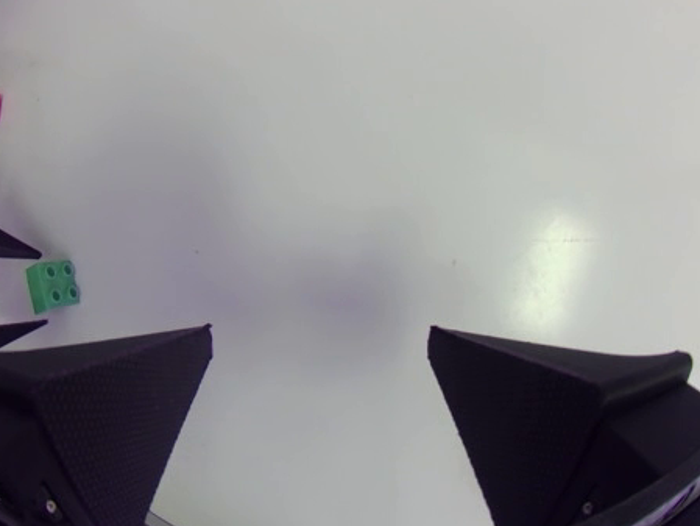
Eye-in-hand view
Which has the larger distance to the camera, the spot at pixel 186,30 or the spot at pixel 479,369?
The spot at pixel 186,30
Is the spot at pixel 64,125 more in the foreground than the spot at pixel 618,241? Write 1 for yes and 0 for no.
0
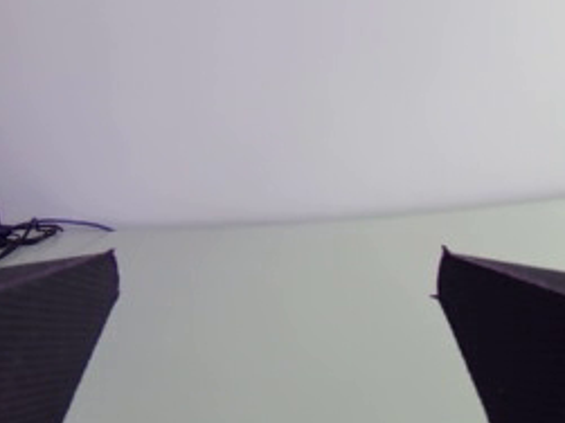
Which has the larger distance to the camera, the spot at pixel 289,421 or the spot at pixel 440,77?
The spot at pixel 440,77
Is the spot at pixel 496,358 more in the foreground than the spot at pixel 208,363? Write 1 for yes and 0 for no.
1
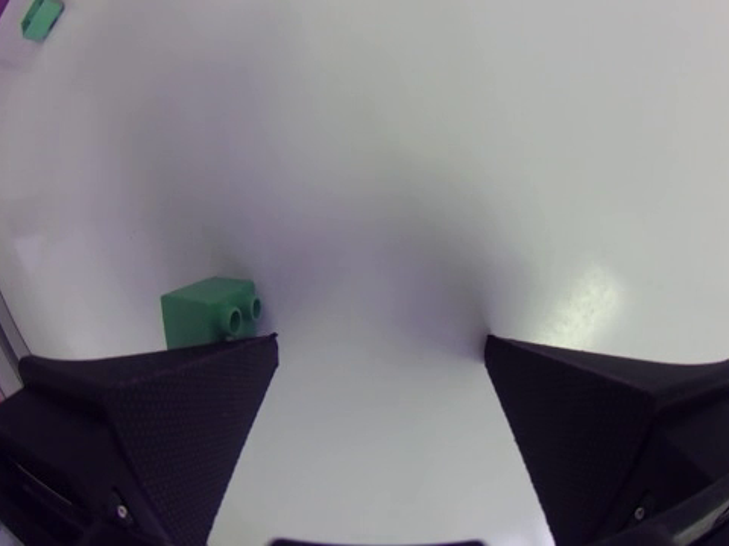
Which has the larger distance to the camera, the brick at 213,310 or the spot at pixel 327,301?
The spot at pixel 327,301
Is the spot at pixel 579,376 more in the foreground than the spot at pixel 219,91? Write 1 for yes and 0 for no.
1
